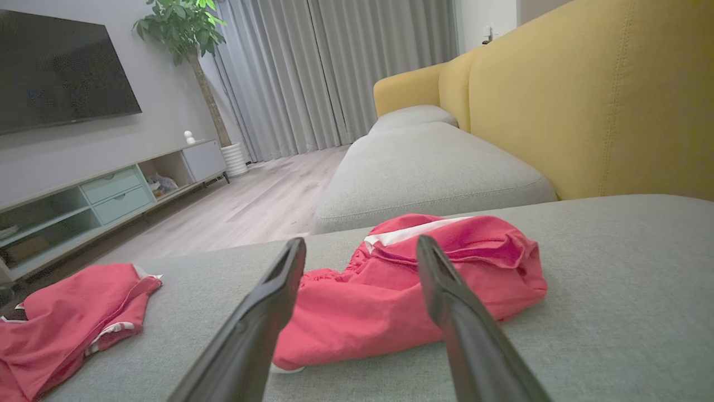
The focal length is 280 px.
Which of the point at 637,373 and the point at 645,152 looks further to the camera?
the point at 645,152

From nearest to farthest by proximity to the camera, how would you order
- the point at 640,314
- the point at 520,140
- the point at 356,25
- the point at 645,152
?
the point at 640,314 → the point at 645,152 → the point at 520,140 → the point at 356,25

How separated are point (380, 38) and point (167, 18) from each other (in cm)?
217.0

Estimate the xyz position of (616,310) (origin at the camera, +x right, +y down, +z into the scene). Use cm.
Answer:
(20.0, 6.7, 20.6)

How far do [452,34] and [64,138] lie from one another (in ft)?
12.058

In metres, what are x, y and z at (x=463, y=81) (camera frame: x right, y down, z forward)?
(0.565, -0.755, 1.451)

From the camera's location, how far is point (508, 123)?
0.876m

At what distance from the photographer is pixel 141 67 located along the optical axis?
8.085 ft

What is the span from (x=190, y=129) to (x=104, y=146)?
0.983 m

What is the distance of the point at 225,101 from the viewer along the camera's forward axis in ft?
11.699

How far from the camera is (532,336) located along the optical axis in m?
0.201

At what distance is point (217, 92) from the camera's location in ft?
11.272

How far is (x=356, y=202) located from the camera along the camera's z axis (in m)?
0.644

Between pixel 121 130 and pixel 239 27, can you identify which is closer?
pixel 121 130

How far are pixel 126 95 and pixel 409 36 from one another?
2.878m

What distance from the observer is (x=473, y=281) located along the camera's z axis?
214 mm

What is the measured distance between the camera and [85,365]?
0.910 feet

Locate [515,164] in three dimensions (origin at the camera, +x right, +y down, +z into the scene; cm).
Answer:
(37.0, -13.7, 63.9)

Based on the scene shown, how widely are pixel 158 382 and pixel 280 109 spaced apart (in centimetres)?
387.8

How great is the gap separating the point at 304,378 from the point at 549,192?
607 mm

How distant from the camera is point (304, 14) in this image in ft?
10.311

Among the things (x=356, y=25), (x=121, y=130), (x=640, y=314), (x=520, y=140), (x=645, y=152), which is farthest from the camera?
(x=356, y=25)

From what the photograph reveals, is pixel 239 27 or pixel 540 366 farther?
pixel 239 27
